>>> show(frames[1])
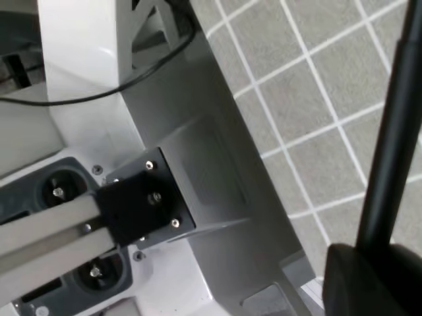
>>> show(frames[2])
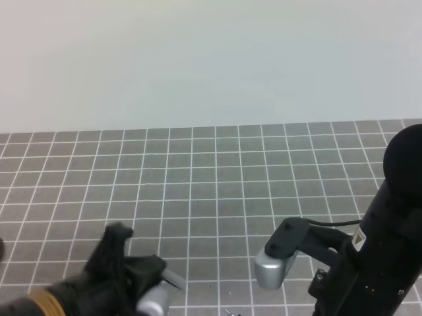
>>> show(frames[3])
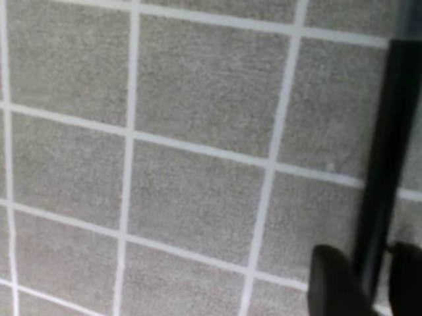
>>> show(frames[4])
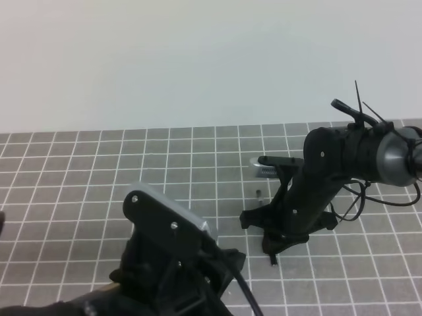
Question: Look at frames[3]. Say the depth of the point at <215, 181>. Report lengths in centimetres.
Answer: The camera is separated from the point at <215, 181> by 14.8 centimeters.

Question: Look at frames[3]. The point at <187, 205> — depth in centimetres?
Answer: The z-distance from the camera to the point at <187, 205> is 15.5 centimeters.

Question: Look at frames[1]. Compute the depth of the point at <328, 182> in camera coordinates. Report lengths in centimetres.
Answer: The point at <328, 182> lies at roughly 31.8 centimeters from the camera.

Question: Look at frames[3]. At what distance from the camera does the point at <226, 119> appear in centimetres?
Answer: The distance from the camera to the point at <226, 119> comes out to 14.0 centimeters.

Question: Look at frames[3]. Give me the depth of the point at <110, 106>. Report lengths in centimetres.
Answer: The point at <110, 106> sits 14.9 centimeters from the camera.

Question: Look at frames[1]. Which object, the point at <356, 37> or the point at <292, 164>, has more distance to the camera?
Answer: Between the point at <356, 37> and the point at <292, 164>, the more distant from the lens is the point at <292, 164>.

